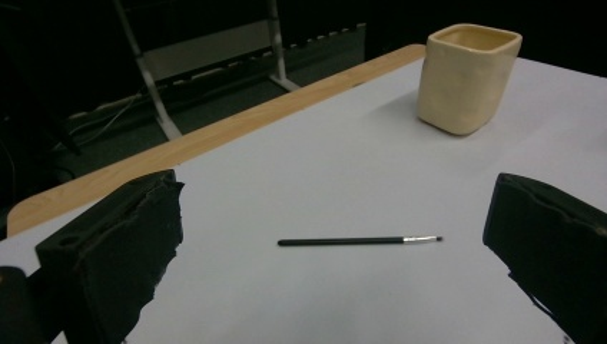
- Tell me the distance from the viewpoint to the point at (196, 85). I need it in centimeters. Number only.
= 210.4
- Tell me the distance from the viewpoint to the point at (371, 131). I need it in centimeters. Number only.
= 42.4
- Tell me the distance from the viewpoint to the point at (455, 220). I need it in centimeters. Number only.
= 29.9
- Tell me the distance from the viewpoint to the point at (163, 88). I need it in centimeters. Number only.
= 207.6
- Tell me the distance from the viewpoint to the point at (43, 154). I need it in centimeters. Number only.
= 145.9
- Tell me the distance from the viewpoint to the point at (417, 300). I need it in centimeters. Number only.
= 24.3
